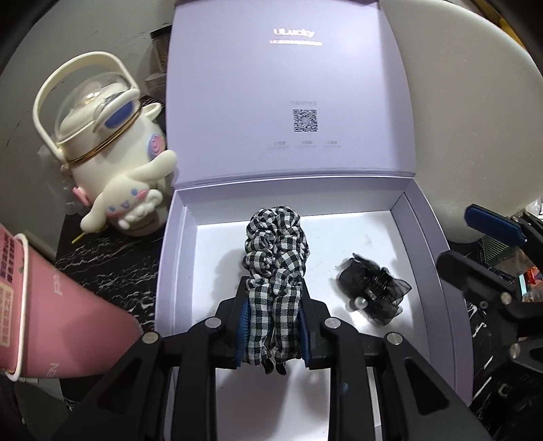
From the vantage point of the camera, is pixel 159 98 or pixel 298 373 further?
pixel 159 98

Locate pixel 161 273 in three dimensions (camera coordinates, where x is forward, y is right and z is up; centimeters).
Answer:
(12.2, -7.2, -2.9)

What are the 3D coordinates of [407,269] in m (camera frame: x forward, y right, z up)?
(0.173, 0.137, -0.040)

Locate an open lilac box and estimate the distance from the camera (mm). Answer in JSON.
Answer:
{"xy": [428, 237], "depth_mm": 151}

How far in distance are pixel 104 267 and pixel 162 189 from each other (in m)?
0.131

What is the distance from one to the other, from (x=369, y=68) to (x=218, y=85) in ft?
0.441

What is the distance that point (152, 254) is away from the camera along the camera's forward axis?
0.192 m

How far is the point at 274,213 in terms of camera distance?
0.118m

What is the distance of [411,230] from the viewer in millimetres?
175

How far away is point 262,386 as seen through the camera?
0.129 metres

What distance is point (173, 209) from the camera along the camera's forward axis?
0.498ft

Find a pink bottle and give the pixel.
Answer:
(51, 305)

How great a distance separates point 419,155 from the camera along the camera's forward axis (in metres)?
0.158

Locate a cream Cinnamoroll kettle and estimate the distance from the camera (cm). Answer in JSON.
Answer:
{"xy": [112, 142], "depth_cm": 10.7}

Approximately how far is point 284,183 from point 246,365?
0.150m

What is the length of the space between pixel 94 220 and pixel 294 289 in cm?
15.6

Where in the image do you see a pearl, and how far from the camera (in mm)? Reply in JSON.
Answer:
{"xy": [360, 303], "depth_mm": 148}

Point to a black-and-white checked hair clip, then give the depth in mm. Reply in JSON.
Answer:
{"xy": [275, 261], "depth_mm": 102}

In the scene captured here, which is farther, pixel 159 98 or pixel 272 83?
pixel 159 98

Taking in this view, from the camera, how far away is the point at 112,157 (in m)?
0.112

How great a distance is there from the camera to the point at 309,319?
0.083 meters

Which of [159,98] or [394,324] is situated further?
[159,98]
